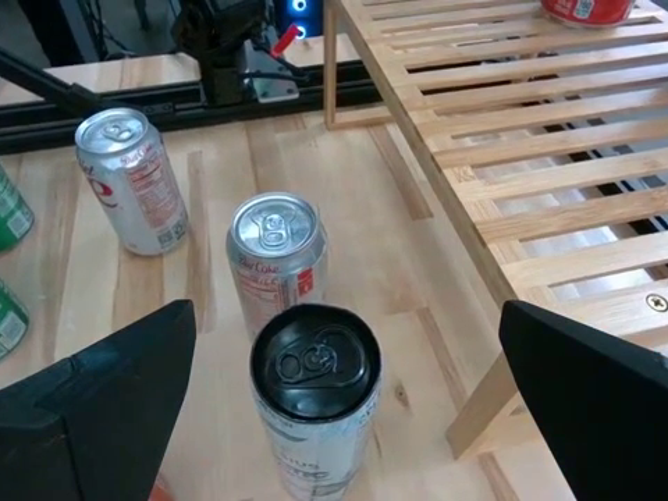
<question>Were both items moved onto the same ray from the camera without changing their distances, which would be the occluded one, the black-topped can at (315, 363) or the silver can at (120, 148)?</question>
<answer>The silver can</answer>
<question>If a background remover erased everything farther away than the nearer of the silver can at (120, 148) and the black-topped can at (315, 363), would the silver can at (120, 148) be erased?</question>
<answer>Yes</answer>
<question>A tool is carried from the silver can at (120, 148) straight over to the black-topped can at (315, 363). Does it head right or left in the picture?</question>
<answer>Right</answer>
<question>A graduated filter darkens the photo progressively toward its bottom edge. Which of the silver can at (120, 148) or the black-topped can at (315, 363) gets darkened more?</question>
<answer>The black-topped can</answer>
<question>If a robot told to pick up whichever of the black-topped can at (315, 363) or the silver can at (120, 148) is on the right grabbed the wrong one, which did it grab?</question>
<answer>The silver can</answer>
